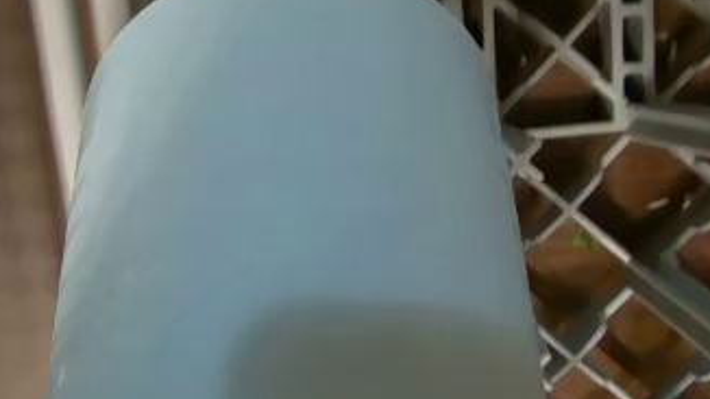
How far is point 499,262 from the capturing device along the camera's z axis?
0.089 m

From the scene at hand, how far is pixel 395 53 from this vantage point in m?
0.095

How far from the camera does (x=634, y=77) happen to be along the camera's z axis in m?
0.243

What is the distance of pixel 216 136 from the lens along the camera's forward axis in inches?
3.29

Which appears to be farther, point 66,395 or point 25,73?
point 25,73

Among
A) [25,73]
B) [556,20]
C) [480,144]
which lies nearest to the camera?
[480,144]

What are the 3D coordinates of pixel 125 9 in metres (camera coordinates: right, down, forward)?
(-0.065, -0.053, 0.194)

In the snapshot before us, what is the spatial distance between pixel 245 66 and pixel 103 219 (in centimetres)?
2.6

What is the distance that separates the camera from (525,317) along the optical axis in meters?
0.091

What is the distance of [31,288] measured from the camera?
27.9 centimetres

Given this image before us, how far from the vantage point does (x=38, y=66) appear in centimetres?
26.3

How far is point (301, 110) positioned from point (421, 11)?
2.9 cm

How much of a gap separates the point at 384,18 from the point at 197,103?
0.029 metres

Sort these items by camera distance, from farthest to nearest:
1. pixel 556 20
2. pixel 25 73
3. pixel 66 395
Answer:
pixel 25 73 → pixel 556 20 → pixel 66 395

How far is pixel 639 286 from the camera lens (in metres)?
0.245

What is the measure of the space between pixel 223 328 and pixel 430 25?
0.055m

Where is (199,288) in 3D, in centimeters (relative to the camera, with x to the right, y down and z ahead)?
(-1.7, 1.0, 7.4)

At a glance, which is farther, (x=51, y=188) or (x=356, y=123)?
(x=51, y=188)

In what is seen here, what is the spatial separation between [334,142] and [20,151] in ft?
0.746

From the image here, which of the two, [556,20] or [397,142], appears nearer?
[397,142]

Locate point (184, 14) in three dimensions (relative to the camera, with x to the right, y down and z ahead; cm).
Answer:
(-2.3, -2.5, 9.5)

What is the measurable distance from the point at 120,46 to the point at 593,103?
18.8 centimetres

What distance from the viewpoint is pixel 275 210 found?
0.078 meters
